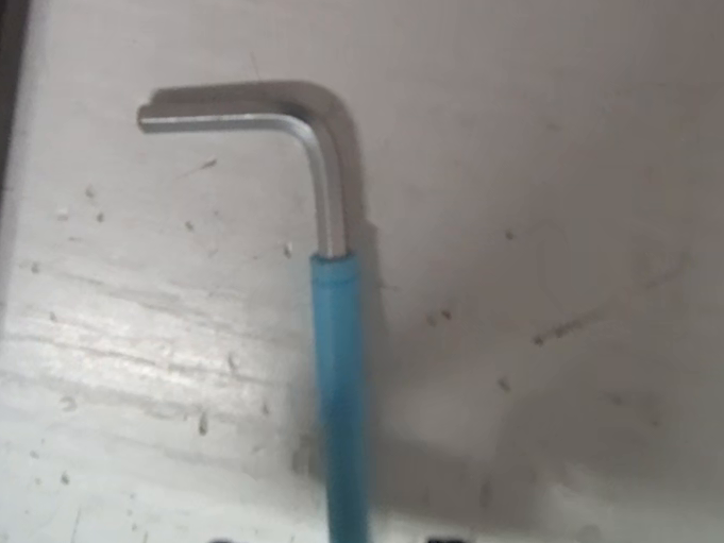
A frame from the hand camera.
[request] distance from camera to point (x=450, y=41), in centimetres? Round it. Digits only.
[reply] 9
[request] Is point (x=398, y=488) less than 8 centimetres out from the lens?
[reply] no
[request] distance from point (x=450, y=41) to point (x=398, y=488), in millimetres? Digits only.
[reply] 64
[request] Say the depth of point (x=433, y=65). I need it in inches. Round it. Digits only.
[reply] 4
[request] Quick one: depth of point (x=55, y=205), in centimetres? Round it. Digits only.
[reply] 10
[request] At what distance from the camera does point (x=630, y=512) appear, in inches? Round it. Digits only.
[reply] 5
